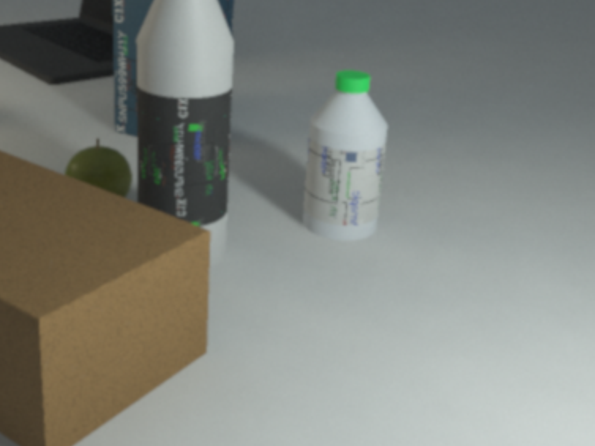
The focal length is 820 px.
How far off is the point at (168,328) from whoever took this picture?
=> 53.3 cm
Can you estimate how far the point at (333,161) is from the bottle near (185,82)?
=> 16.9 cm
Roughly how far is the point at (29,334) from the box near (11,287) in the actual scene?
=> 3.3 cm
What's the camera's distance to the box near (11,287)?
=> 45.9 cm
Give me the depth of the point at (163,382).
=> 54.7 cm
